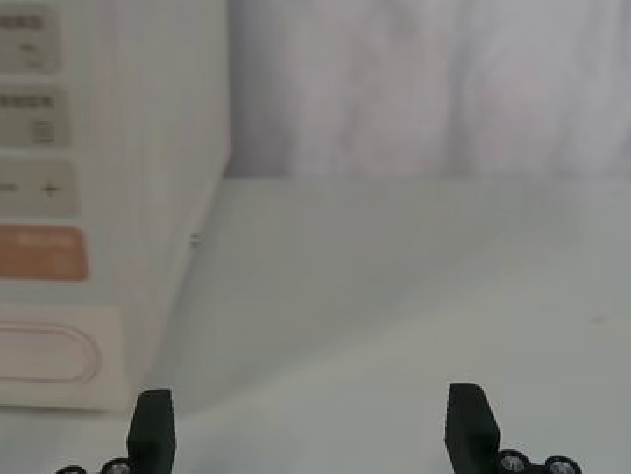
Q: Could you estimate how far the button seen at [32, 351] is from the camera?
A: about 10.7 inches
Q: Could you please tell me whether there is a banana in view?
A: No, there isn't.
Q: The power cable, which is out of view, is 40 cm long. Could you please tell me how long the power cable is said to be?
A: The power cable is said to be 40 cm long.
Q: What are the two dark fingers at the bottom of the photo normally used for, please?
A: Gripping and holding objects.
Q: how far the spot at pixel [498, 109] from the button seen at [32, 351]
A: about 17.4 inches
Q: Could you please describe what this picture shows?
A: A robot gripper's two dark fingers are open above a pale, mostly empty surface, with a white appliance-like object bearing buttons on the left and a whitish, blotchy backdrop behind.
